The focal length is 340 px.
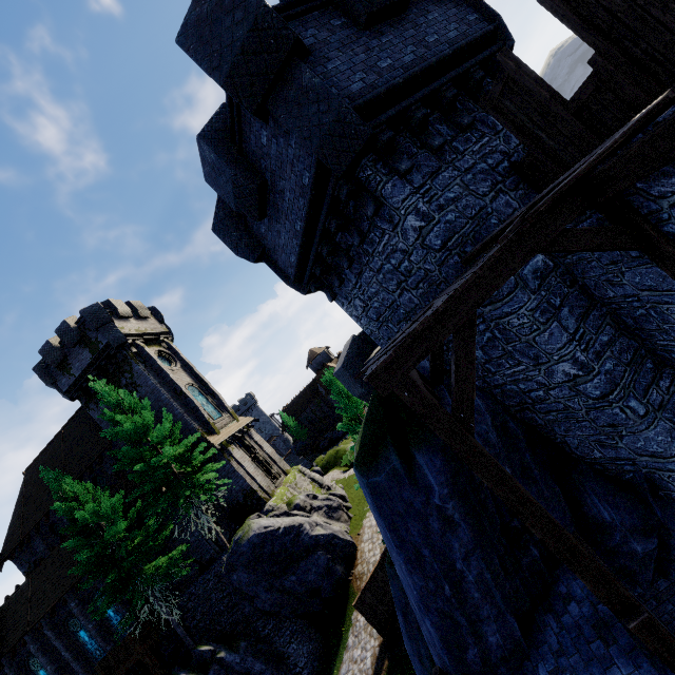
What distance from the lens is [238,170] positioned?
7.50m

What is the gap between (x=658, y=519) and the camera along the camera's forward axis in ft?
20.5

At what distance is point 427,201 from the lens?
598cm

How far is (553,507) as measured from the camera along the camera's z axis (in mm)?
6543

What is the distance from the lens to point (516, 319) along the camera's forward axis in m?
5.85

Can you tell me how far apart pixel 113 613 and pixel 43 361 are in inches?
754

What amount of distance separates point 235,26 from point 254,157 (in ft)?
7.44

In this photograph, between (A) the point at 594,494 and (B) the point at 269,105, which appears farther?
(A) the point at 594,494

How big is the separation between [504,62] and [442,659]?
34.3ft

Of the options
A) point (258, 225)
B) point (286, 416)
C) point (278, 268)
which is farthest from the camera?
point (286, 416)

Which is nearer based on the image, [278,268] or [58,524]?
[278,268]

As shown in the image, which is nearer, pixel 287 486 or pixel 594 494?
pixel 594 494

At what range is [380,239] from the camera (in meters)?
7.01

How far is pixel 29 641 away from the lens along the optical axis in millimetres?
24375

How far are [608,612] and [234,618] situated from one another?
2339cm

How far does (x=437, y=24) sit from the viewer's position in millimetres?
6898

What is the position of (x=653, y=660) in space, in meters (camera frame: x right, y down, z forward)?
(4.01, 4.11, 4.29)

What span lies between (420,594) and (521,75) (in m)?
8.90

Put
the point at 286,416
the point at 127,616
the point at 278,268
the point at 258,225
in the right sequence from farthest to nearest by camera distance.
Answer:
the point at 286,416 → the point at 127,616 → the point at 278,268 → the point at 258,225

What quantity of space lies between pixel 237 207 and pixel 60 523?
3325 cm

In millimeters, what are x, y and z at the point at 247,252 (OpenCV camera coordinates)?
(-2764, -2602, 10344)

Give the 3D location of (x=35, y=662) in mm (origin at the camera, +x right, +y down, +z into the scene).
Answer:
(-22383, 24102, 25000)

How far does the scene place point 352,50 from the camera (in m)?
6.09
